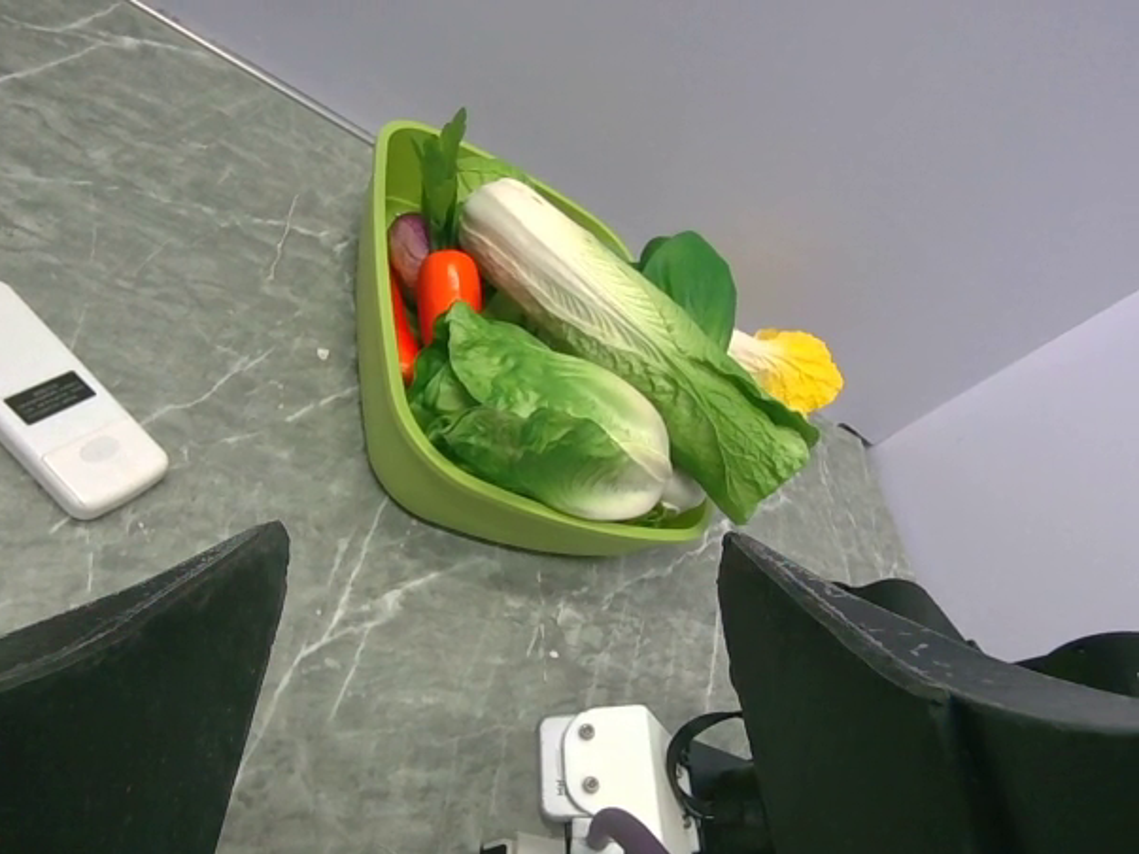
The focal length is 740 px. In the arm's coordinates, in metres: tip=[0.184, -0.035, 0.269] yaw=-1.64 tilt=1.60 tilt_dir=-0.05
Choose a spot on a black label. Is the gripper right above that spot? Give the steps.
Black label: at (46, 397)
Where the gripper would land: (141, 826)
Offset right in the picture: about -0.111 m
Offset up in the picture: about 0.172 m
Picture right, in the arm's axes = (cos(yaw), sin(yaw)) = (cos(-1.64), sin(-1.64)) = (-0.069, -0.998)
Picture up, in the arm's axes = (-sin(yaw), cos(yaw)) = (0.998, -0.069)
Move = offset right * picture right + offset up * picture up = -0.111 * (-0.069, -0.998) + 0.172 * (0.998, -0.069) = (0.179, 0.099) m
Goal = tip + move = (0.184, -0.035) + (0.179, 0.099) = (0.363, 0.064) m
Length of the move = sqrt(0.179^2 + 0.099^2) = 0.205 m
Lined up (within 0.02 m)? 0.205 >= 0.02, so no
